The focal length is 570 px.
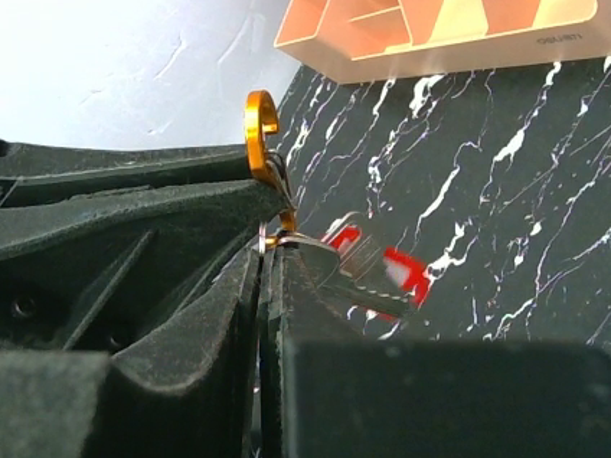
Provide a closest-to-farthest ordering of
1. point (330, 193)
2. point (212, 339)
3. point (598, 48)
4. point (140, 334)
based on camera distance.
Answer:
point (212, 339)
point (140, 334)
point (598, 48)
point (330, 193)

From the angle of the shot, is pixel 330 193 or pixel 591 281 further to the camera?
pixel 330 193

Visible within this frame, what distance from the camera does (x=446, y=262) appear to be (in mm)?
411

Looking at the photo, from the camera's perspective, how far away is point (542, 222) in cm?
35.7

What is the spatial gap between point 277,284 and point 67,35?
2.033ft

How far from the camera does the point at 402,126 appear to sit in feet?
1.65

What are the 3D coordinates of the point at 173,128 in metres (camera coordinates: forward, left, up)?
(0.716, 0.169, 0.128)

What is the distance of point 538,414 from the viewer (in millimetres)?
32

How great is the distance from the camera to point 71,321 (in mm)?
167

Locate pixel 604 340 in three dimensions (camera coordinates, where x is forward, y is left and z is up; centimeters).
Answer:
(30.4, -15.8, -5.9)

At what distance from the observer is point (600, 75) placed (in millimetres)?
355

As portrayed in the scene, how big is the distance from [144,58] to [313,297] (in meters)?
0.63

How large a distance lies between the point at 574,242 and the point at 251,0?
0.50 m

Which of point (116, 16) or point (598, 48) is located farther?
point (116, 16)

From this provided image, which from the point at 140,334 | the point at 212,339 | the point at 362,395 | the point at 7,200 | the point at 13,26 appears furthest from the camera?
the point at 13,26

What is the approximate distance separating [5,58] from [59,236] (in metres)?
0.58

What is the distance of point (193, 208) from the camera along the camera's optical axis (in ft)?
0.48

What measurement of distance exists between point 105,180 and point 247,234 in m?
0.04

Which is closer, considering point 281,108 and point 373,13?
point 373,13

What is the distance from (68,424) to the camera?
0.03m

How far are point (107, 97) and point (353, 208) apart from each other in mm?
350

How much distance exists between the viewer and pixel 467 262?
0.40 meters

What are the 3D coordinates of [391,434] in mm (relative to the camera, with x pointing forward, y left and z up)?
(31, -5, -11)
